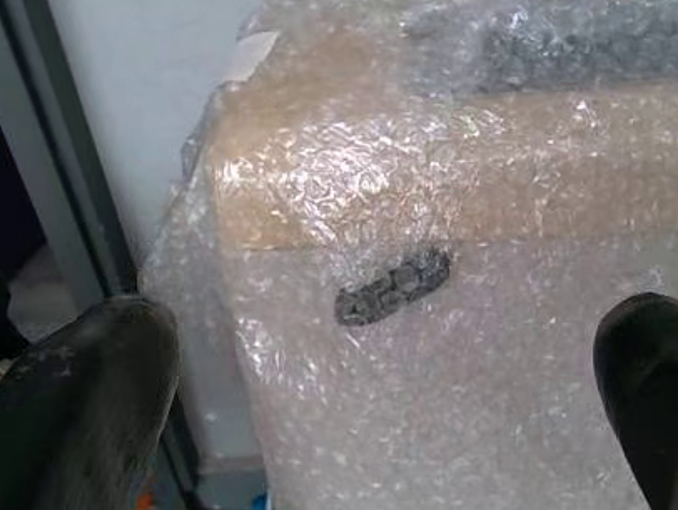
How far is pixel (x=69, y=194) from me, looking through this camera? [mm] Return JSON. -> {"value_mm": 864}
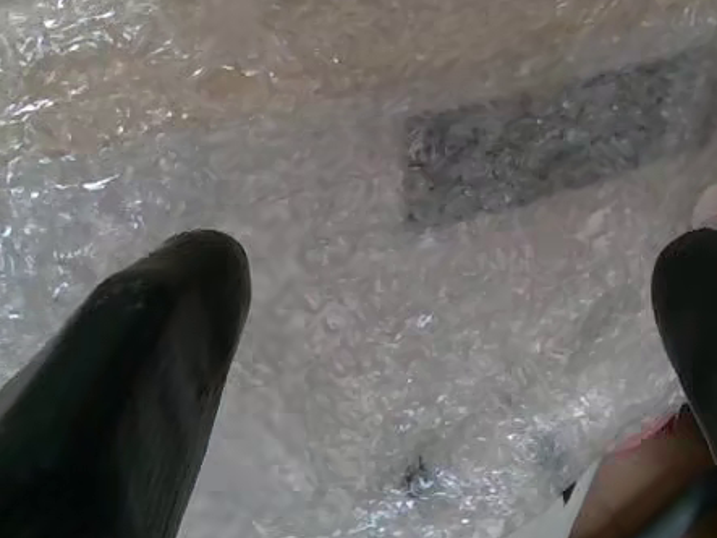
How far is pixel (x=39, y=38) from me, looking through this camera? [mm] Return JSON. -> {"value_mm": 148}
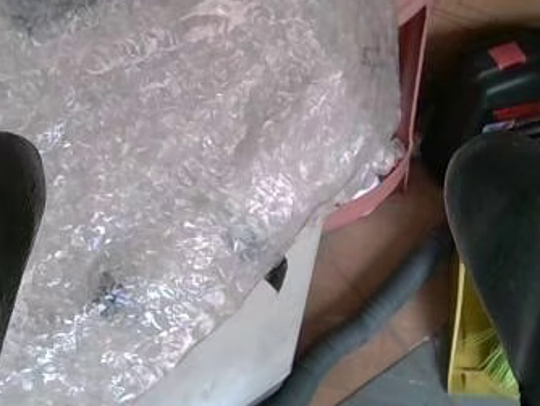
How far is pixel (x=461, y=204) from me, looking through this camera? [mm] Return JSON. -> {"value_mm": 102}
